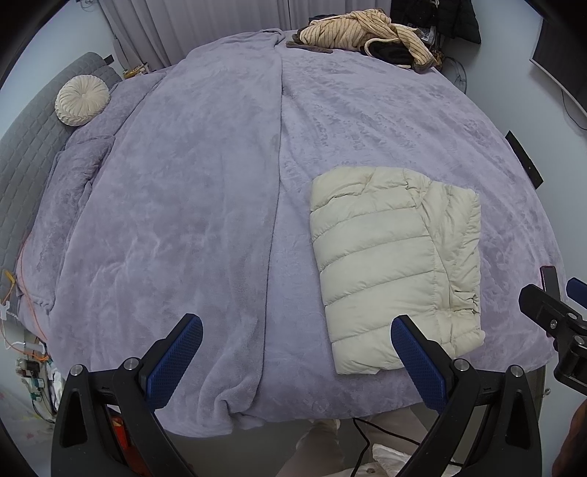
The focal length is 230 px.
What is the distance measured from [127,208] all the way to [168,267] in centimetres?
21.2

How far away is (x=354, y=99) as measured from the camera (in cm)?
50.8

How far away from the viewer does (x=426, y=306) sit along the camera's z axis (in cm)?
24.2

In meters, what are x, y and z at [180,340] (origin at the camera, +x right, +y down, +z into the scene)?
(-0.049, 0.039, 0.081)

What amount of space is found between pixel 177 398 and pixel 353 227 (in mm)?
372

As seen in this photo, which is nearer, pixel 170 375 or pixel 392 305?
pixel 170 375

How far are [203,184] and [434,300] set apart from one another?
436 millimetres

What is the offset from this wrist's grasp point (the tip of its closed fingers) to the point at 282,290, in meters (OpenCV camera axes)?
(-0.019, 0.025, 0.181)

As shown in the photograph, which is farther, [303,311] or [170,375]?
[303,311]

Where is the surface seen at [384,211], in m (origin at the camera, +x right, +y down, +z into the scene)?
(0.121, -0.050, 0.289)

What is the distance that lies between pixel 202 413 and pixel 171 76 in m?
1.160

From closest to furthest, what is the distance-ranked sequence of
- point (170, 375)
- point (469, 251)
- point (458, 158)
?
point (170, 375) → point (469, 251) → point (458, 158)

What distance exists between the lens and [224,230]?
0.362 m

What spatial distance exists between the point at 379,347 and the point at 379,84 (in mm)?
742

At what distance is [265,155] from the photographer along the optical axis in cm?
41.1

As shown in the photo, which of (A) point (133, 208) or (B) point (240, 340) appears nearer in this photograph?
(B) point (240, 340)

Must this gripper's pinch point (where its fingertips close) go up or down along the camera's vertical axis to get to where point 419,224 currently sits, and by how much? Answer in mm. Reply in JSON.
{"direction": "up", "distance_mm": 67}

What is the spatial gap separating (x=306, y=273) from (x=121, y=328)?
1.131ft

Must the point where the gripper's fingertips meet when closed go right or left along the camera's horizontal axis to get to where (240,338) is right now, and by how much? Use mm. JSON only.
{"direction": "left", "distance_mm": 76}

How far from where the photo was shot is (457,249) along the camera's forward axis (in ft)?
0.803

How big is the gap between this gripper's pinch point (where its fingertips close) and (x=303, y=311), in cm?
17.6

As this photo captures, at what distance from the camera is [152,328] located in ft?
0.965

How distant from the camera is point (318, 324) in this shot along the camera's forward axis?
0.950 feet

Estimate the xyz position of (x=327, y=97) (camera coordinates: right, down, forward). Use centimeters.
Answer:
(8.6, -41.9, 51.7)

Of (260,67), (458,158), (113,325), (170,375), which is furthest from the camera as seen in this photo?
(260,67)

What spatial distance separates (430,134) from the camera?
0.428 metres

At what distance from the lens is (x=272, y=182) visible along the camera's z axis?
0.385m
